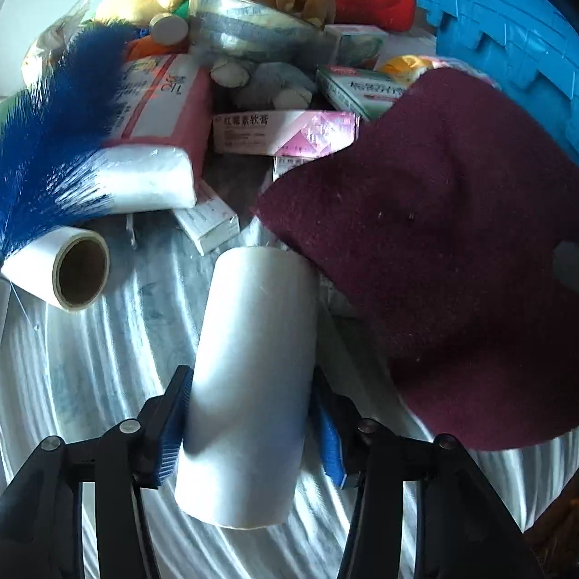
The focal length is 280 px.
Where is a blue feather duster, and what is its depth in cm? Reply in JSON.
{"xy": [51, 138], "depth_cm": 8.8}
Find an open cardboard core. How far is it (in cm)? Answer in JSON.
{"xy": [73, 269], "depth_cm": 14.7}
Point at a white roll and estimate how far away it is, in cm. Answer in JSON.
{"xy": [250, 375], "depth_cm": 8.6}
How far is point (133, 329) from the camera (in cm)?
14.0
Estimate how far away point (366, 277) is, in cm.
9.0
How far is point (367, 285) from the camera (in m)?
0.091
